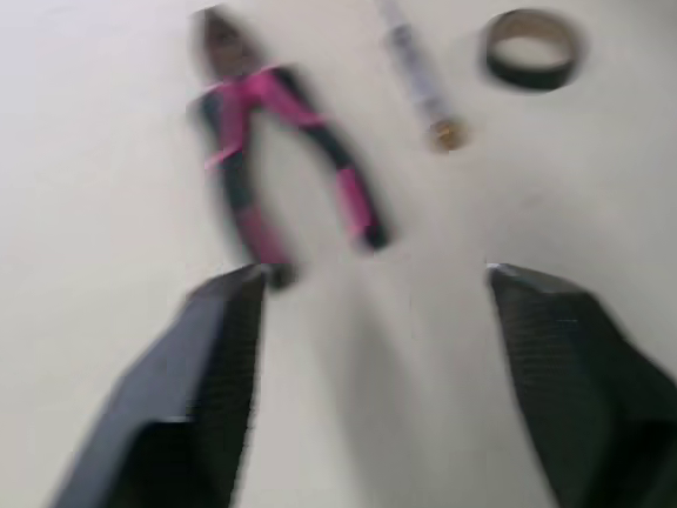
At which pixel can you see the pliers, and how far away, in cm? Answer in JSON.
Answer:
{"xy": [234, 114], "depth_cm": 18.5}

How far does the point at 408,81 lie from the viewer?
0.201 meters

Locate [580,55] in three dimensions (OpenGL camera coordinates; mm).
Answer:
(108, 88, -202)

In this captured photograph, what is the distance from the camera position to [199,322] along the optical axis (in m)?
0.072

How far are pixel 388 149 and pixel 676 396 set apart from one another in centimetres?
14.1

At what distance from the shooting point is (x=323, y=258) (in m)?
0.167

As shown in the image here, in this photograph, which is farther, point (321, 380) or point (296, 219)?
point (296, 219)

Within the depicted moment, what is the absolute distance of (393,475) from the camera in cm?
13.1

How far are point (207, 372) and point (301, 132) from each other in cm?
14.0

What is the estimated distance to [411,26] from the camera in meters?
0.219

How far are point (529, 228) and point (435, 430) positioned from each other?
79 millimetres

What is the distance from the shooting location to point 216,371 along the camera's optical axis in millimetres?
67

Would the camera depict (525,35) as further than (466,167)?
Yes

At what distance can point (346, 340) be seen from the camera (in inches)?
6.01

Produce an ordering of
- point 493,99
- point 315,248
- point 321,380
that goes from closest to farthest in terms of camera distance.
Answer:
1. point 321,380
2. point 315,248
3. point 493,99

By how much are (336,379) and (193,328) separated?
8.4 centimetres

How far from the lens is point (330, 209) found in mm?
176

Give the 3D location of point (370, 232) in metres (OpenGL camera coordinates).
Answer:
(0.011, 0.008, -0.166)
